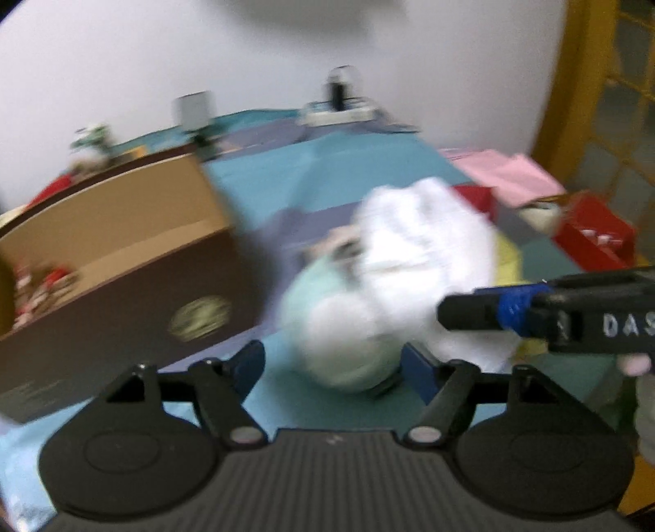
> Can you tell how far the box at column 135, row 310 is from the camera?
175 millimetres
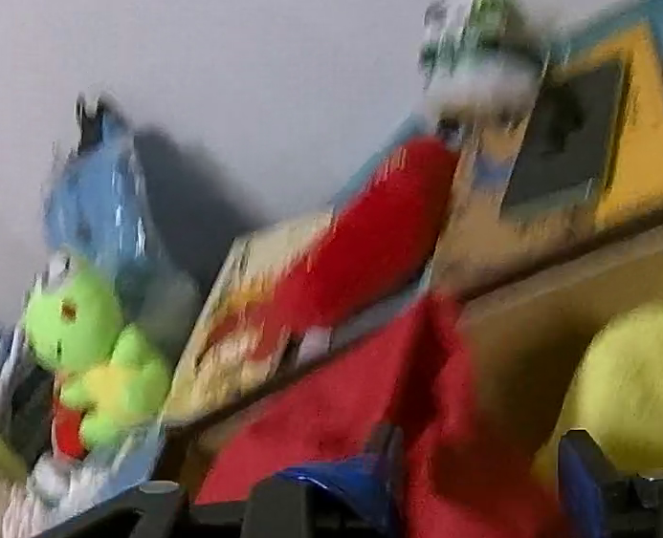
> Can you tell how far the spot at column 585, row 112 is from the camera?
476 millimetres
